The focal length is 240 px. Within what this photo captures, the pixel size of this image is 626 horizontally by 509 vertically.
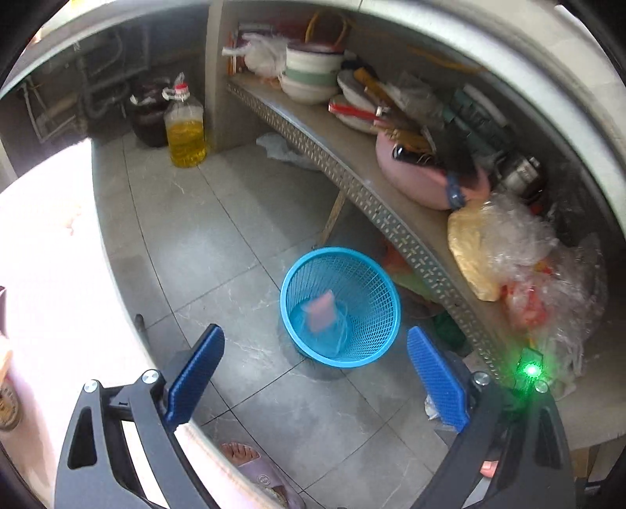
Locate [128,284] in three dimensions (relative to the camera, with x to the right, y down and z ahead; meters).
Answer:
(-0.513, 0.058, 0.527)

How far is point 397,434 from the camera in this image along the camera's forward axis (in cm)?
51.1

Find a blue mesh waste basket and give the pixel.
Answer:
(378, 313)

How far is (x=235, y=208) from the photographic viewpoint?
731 millimetres

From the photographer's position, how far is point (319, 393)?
533 millimetres

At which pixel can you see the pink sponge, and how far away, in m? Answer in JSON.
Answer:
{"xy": [322, 309], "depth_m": 0.579}

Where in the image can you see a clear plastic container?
(339, 333)

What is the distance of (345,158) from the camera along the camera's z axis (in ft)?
1.409

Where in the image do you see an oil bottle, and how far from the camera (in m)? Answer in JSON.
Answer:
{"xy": [184, 129], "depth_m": 0.661}

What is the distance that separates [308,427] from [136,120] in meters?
1.191

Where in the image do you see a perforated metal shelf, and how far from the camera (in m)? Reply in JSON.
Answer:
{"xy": [352, 184], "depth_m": 0.423}

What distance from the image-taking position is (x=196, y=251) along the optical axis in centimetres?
63.0

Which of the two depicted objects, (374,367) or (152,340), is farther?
(374,367)

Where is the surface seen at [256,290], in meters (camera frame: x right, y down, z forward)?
(-0.149, 0.073, 0.622)

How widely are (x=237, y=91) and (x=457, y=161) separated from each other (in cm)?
62.4

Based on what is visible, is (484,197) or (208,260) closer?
(484,197)

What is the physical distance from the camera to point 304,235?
74.4 cm

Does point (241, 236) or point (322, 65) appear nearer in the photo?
point (322, 65)

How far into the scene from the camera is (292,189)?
2.714 feet

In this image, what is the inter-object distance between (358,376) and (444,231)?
414mm

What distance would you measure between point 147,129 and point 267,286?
0.796 meters

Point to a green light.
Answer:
[530, 370]

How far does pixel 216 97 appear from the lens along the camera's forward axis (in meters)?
0.631
